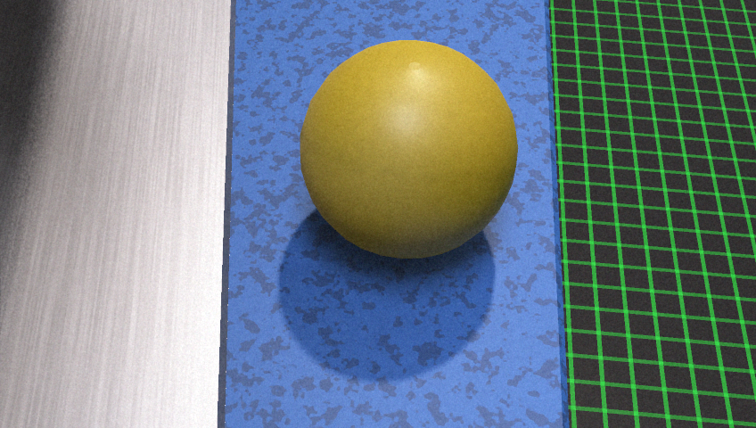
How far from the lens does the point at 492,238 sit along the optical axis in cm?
27.1

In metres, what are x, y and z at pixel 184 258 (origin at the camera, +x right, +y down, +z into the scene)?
(-0.049, 0.011, 0.241)

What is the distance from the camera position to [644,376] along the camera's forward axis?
120.5 centimetres

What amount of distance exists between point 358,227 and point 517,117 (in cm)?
8.9

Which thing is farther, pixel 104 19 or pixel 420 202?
pixel 104 19

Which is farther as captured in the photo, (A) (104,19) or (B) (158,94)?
(A) (104,19)

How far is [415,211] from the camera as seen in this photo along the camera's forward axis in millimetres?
229

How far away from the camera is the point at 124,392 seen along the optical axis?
0.707 feet

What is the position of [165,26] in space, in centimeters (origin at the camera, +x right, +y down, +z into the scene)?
(-6.6, -5.9, 30.1)

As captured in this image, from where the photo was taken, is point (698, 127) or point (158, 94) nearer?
point (158, 94)

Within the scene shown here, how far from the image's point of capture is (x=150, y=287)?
0.770 feet

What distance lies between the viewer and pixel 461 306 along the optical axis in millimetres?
255

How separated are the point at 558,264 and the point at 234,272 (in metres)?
0.089

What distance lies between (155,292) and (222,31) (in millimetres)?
101

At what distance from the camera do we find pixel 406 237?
9.25 inches

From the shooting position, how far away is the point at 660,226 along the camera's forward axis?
1369mm

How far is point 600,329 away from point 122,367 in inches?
43.03
